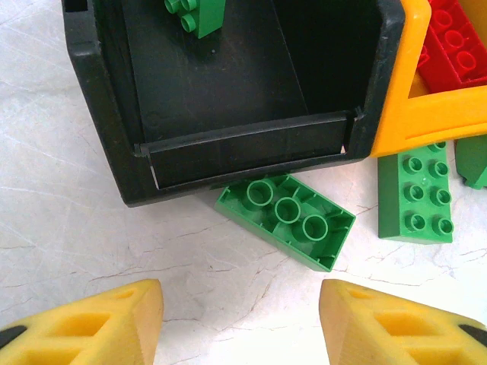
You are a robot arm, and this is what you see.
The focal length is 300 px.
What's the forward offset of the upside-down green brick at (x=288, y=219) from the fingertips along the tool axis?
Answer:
Approx. 0.059 m.
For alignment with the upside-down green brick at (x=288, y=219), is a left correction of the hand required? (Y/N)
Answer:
N.
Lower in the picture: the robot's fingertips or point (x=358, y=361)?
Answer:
Point (x=358, y=361).
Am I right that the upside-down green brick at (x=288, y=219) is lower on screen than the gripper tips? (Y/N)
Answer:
N.
